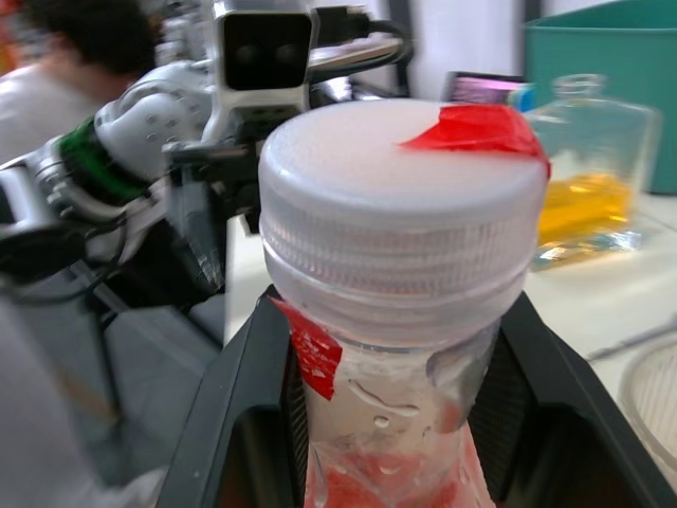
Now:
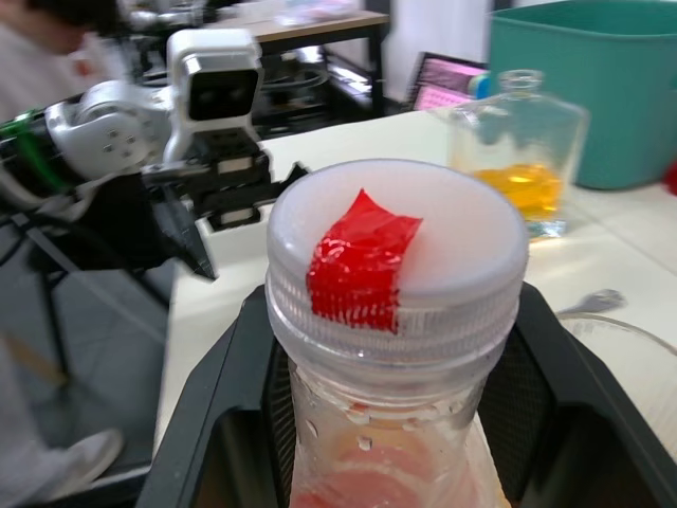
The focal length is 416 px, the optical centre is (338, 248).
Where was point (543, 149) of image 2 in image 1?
[608, 157]
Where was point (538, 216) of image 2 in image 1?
[606, 227]
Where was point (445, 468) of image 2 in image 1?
on the gripper
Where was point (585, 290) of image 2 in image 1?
[674, 307]
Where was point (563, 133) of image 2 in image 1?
[630, 137]
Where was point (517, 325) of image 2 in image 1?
on the gripper
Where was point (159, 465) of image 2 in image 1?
on the gripper
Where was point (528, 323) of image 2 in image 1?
on the gripper
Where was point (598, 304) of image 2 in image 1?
out of view
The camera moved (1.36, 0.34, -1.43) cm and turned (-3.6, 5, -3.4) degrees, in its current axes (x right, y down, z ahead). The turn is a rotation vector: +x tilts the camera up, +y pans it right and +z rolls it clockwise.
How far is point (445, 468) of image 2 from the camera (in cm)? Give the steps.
In image 1: it moves with the camera, so can't triangulate
Depth: about 7.7 cm
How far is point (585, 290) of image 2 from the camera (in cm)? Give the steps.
In image 1: (674, 307)
Lens distortion: too large to triangulate
Depth: about 32.4 cm
